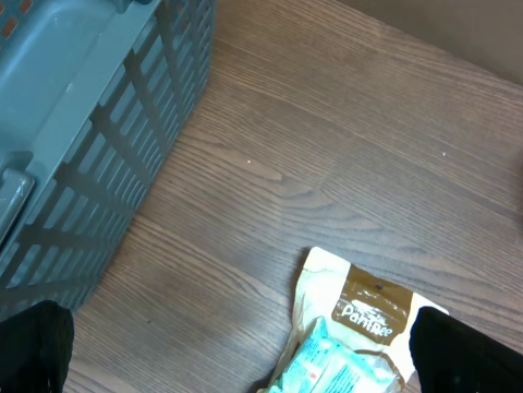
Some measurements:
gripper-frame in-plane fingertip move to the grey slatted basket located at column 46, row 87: 22.9 centimetres to the left, 0.4 centimetres up.
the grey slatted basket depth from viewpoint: 42.0 centimetres.
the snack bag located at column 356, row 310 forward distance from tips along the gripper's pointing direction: 19.5 centimetres.
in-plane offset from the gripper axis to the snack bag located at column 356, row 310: 11.9 centimetres to the right, 18.3 centimetres down.
